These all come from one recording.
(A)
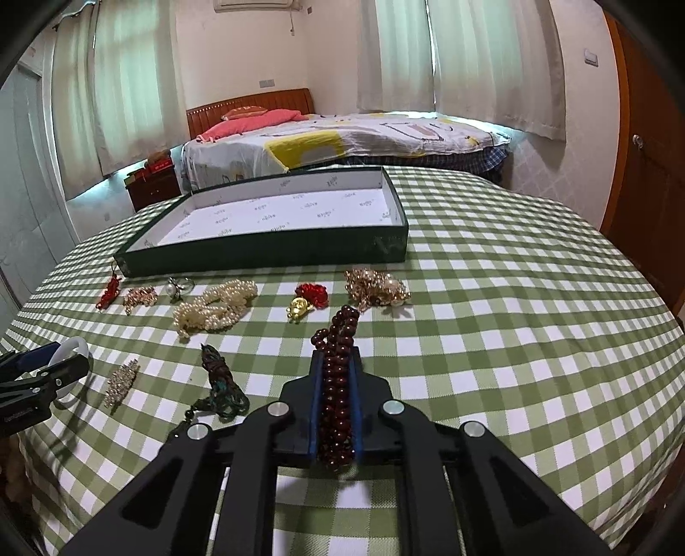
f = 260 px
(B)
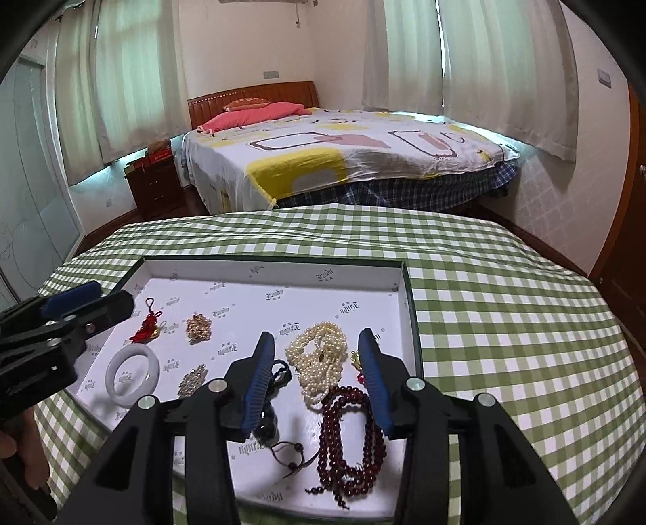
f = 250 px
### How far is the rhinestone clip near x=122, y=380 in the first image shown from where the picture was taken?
13.3 cm.

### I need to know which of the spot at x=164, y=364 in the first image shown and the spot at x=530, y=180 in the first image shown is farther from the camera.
The spot at x=530, y=180 in the first image shown.

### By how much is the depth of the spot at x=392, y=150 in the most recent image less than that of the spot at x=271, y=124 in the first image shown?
124.0 cm.

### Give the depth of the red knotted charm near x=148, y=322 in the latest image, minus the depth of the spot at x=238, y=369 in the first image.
6.3 cm.

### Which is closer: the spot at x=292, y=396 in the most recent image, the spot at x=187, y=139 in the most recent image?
The spot at x=292, y=396 in the most recent image.

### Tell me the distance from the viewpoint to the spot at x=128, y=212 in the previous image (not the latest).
185.0 cm.

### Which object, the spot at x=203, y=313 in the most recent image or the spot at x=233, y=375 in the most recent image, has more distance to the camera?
The spot at x=203, y=313 in the most recent image.

